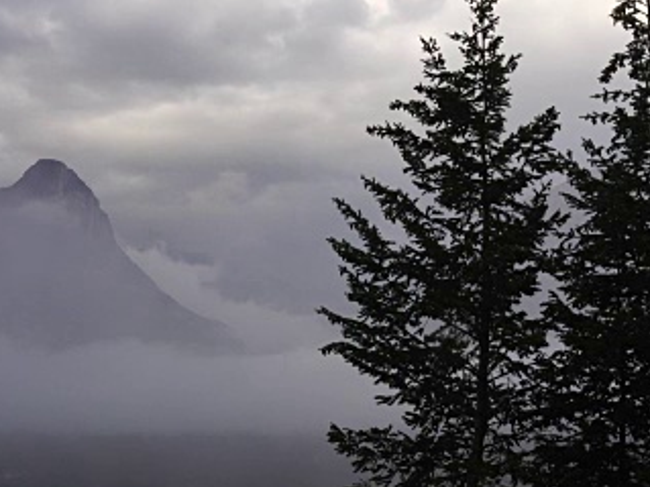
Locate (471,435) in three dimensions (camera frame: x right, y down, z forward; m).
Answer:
(3.09, 4.02, 20.33)

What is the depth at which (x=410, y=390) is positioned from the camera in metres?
20.1

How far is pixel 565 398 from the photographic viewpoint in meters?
19.5

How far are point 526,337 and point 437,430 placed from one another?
9.60 ft

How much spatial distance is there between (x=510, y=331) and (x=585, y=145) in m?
4.35

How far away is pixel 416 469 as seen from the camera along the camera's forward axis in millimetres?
20046

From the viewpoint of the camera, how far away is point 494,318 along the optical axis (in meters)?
19.5

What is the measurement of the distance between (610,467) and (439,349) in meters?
4.23

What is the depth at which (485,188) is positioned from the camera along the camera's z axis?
19969 millimetres

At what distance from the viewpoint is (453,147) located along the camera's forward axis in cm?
2017

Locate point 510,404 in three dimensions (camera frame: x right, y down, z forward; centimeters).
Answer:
(383, 332, 1995)

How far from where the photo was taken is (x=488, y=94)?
20377 mm

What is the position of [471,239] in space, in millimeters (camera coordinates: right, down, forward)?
(3028, -90, 19732)

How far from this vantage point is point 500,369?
19990 mm

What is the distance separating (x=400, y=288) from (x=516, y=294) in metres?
2.41

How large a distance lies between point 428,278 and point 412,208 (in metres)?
1.54

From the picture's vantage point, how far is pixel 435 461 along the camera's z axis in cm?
2003

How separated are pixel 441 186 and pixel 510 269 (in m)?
2.31
